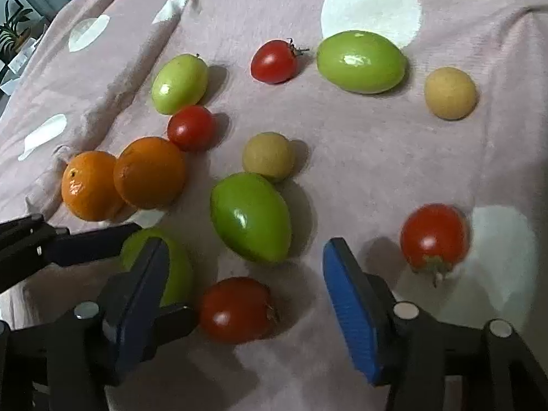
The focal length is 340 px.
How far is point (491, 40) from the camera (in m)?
0.143
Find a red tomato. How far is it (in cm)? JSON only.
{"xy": [191, 126], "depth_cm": 20.1}
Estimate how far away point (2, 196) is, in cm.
29.2
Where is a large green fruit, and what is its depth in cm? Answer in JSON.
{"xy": [249, 216], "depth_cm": 14.3}
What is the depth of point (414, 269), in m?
0.116
